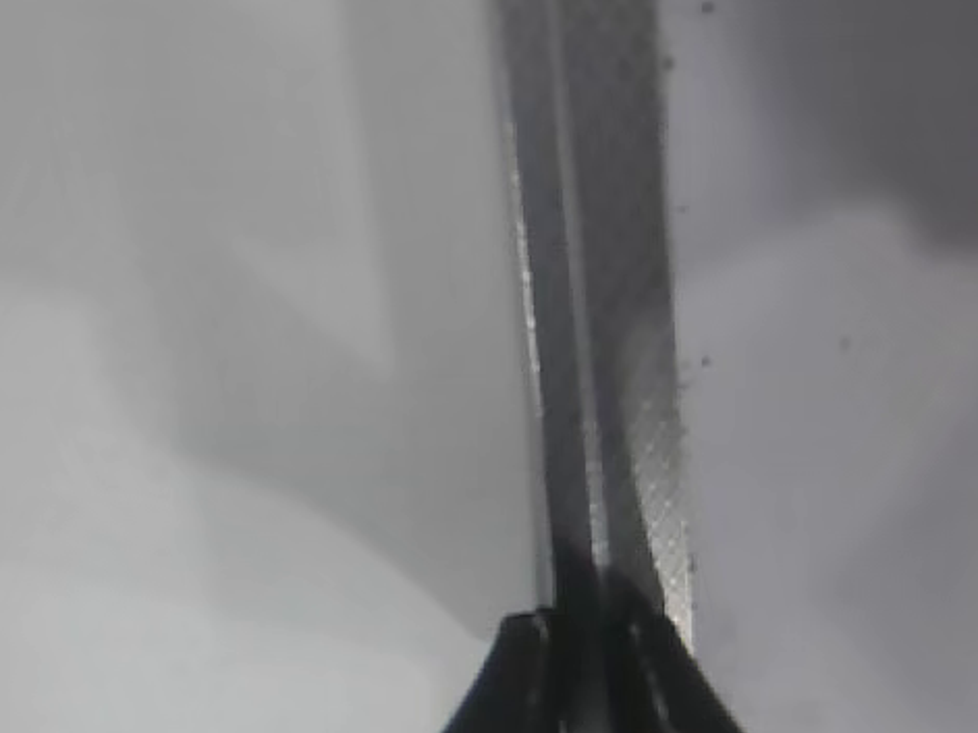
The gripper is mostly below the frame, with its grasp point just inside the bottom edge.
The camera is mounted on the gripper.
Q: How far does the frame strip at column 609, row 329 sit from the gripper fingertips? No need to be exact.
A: Roughly 5cm.
